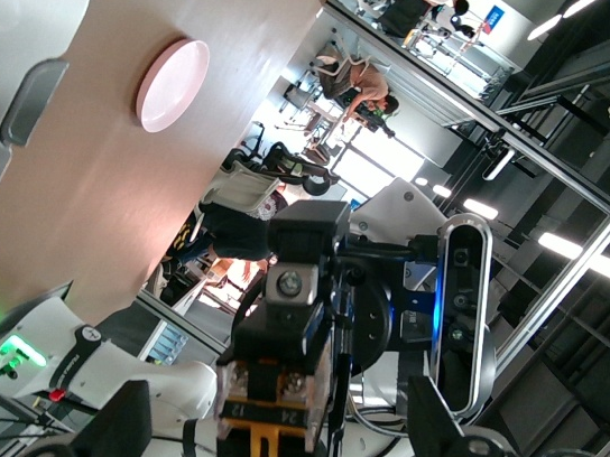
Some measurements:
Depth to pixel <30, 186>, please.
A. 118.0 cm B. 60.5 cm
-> B. 60.5 cm
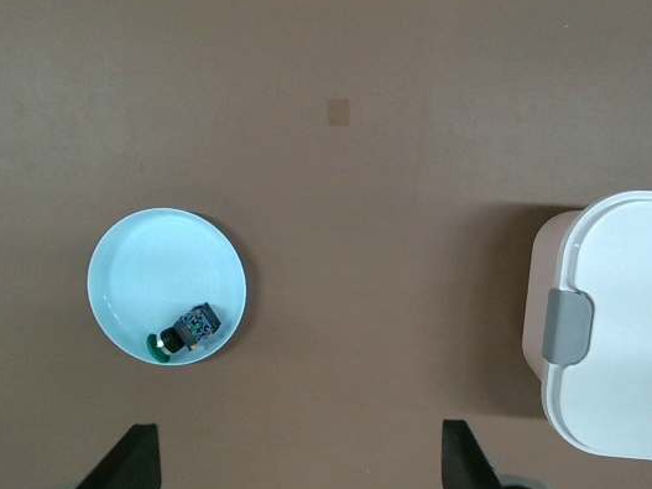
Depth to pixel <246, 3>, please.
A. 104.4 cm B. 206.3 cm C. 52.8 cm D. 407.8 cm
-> C. 52.8 cm
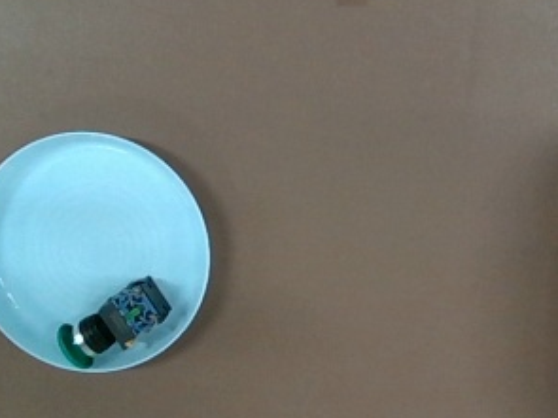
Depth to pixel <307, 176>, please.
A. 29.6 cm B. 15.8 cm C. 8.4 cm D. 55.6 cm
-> D. 55.6 cm
